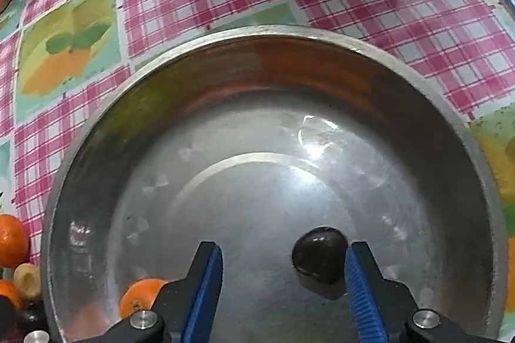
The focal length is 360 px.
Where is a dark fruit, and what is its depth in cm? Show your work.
Position in the image: (319, 252)
Opposite edges: (315, 280), (323, 226)
Size in pixels = sqrt((323 - 315)^2 + (280 - 226)^2) = 55 px
True size: about 2.5 cm
Distance = focal length * true size / size in pixels = 360 * 2.5 / 55 = 16.4 cm
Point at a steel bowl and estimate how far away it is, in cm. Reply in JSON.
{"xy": [251, 138], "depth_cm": 20.3}
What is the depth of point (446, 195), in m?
0.161
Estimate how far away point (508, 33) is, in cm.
19.7
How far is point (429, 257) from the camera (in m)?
0.165
